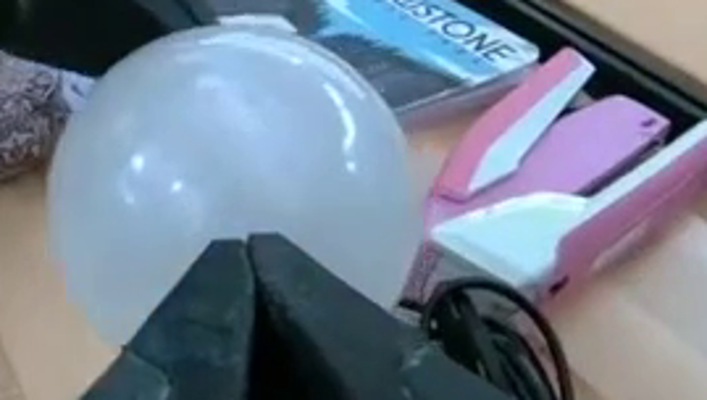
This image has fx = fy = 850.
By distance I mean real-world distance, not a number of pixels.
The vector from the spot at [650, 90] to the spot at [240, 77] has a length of 30.4 cm.
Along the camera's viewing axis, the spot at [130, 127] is 12.4 cm out.
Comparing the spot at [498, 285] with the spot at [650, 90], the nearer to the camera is the spot at [498, 285].
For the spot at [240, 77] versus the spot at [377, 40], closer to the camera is the spot at [240, 77].
